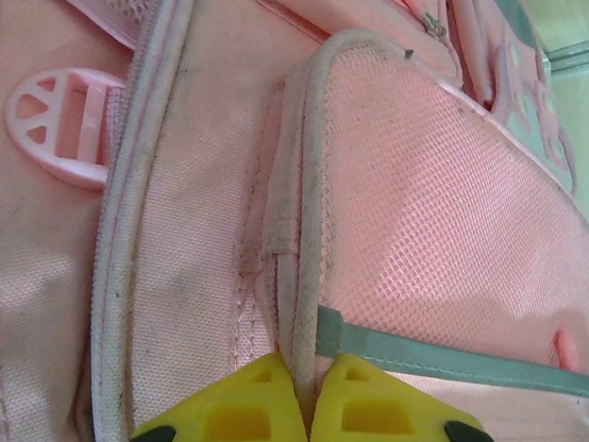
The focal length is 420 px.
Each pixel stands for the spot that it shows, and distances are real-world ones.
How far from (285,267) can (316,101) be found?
1.61 inches

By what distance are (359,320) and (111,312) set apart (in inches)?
2.42

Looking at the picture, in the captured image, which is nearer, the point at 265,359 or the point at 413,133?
the point at 265,359

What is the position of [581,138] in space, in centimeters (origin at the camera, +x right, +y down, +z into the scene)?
(47.0, -13.5, 67.2)

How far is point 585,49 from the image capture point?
26.37 inches

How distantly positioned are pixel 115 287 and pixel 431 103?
0.345ft

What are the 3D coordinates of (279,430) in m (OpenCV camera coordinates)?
(-0.002, 0.032, 0.062)

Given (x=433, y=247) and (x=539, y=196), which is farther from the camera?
(x=539, y=196)

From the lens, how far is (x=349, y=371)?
0.082 meters

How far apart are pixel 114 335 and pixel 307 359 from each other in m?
0.051

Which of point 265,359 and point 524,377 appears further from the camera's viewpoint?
point 524,377

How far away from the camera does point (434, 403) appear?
68 millimetres

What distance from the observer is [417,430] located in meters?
0.061

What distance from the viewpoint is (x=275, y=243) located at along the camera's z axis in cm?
9.5

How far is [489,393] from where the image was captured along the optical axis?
0.479 feet

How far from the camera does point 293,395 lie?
0.072 meters

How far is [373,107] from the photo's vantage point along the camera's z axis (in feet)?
0.374

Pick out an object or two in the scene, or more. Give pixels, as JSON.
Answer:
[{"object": "mesh pocket", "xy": [440, 214]}]
